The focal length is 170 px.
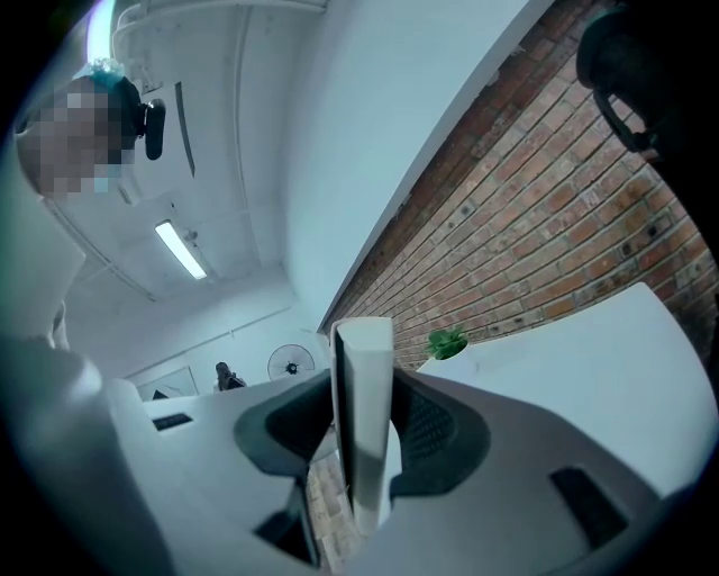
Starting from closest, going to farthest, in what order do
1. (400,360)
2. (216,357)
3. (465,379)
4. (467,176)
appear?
(465,379), (467,176), (400,360), (216,357)

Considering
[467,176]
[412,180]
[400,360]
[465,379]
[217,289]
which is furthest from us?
[217,289]

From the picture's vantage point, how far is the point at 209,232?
201.9cm

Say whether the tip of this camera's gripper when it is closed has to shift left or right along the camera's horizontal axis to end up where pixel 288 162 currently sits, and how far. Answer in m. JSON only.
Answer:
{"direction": "left", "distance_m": 0.773}

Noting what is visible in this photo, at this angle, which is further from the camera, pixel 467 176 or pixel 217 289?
pixel 217 289

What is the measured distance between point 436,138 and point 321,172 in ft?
2.796

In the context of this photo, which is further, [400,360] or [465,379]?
[400,360]

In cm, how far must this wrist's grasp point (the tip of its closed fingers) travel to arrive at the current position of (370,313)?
137.2

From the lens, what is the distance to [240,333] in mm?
2776

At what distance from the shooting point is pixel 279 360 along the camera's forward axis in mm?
2602

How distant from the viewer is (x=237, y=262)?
9.631 feet

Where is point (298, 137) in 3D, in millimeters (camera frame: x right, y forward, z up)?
(-547, 1152, 1294)

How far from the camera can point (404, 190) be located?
675 mm

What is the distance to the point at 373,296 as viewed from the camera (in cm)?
132.7

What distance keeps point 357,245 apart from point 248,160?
72.08 inches

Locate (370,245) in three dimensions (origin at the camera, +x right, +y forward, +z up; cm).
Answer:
(5.6, 102.2, 24.8)

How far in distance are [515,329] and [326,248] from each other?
4.432 feet

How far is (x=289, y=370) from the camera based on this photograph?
8.478ft

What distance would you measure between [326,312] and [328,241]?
3.375 feet

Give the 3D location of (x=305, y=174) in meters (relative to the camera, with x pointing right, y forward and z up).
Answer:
(-0.484, 1.276, 0.962)

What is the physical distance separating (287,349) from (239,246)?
79.60 inches

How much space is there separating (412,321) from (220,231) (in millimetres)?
2943

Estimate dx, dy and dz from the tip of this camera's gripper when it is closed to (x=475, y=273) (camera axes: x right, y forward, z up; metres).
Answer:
(0.479, 0.515, 0.104)

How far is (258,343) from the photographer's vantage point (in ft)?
9.238

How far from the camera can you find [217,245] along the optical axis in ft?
7.594

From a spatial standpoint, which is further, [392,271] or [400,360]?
[400,360]

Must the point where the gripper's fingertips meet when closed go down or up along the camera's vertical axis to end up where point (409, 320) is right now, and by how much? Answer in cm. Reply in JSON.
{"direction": "down", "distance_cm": 16.6}
